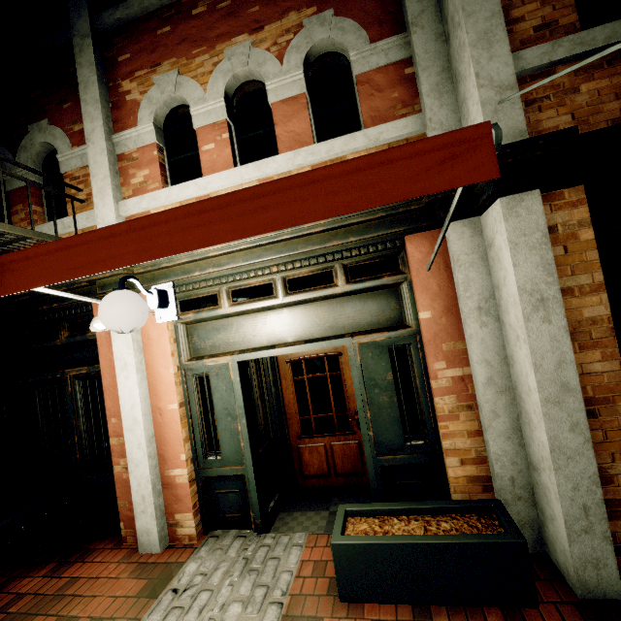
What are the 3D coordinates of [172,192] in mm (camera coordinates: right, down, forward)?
(-1670, -1424, 3750)

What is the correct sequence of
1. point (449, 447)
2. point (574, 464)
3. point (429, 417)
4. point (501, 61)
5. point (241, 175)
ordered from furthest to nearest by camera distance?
1. point (241, 175)
2. point (429, 417)
3. point (449, 447)
4. point (501, 61)
5. point (574, 464)

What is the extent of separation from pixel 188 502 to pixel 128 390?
1.52 m

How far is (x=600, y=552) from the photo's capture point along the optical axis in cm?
230

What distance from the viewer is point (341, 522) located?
277cm

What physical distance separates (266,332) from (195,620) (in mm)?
2657

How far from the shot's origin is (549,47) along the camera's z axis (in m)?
2.49

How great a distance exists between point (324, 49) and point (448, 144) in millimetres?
3263

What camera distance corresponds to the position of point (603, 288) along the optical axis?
2.46 meters

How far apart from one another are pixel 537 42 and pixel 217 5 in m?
3.53

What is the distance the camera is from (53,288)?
400cm

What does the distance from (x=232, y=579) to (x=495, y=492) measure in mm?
2676

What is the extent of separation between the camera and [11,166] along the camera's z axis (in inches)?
173

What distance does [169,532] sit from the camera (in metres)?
3.78

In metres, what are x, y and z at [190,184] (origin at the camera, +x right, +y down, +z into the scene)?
(-1.43, -1.50, 3.70)

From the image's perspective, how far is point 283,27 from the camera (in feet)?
11.7

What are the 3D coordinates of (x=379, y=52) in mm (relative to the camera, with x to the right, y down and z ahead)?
(736, -2734, 3295)

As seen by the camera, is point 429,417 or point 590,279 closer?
point 590,279

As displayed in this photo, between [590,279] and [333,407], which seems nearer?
[590,279]

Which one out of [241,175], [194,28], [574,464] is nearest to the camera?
[574,464]

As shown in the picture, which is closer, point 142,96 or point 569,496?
point 569,496

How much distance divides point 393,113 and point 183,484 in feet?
15.9

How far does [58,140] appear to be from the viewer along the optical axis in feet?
13.9
